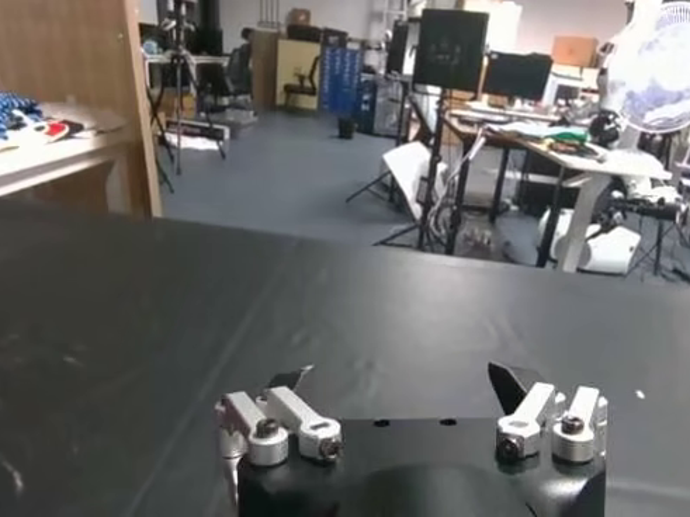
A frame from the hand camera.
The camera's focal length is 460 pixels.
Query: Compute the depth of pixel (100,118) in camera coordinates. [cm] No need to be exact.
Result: Somewhere near 115 cm.
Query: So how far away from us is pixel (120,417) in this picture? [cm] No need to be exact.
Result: Roughly 32 cm.
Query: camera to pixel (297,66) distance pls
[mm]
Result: It's about 7150 mm away.
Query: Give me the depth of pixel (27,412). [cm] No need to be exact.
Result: Pixel (27,412) sits about 32 cm away.
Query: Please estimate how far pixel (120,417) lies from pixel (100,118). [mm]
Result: Straight line: 1031 mm.
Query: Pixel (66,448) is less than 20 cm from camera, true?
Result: nope
